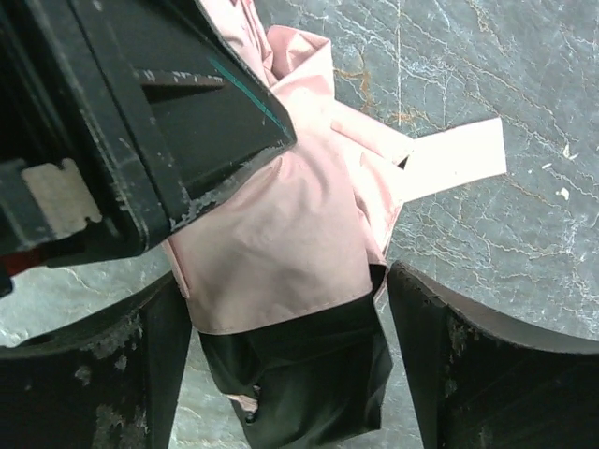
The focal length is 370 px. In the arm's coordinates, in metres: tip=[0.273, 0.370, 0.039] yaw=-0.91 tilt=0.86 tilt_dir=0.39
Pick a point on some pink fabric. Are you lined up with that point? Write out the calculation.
Pink fabric: at (284, 253)
Where the gripper would land if it went straight down: (292, 269)
Error right in the picture ≈ -0.013 m
Error up in the picture ≈ 0.011 m
Picture right, in the arm's axes = (cos(yaw), sin(yaw)) = (cos(-0.91), sin(-0.91)) = (0.614, -0.790)
Picture up, in the arm's axes = (-sin(yaw), cos(yaw)) = (0.790, 0.614)
Move = error right × picture right + error up × picture up = -0.013 × (0.614, -0.790) + 0.011 × (0.790, 0.614) = (0.001, 0.017) m
Goal = tip + move = (0.273, 0.370) + (0.001, 0.017) = (0.274, 0.387) m
Length of the move = √(0.001² + 0.017²) = 0.017 m
Lined up (within 0.02 m)? 0.017 < 0.02, so yes
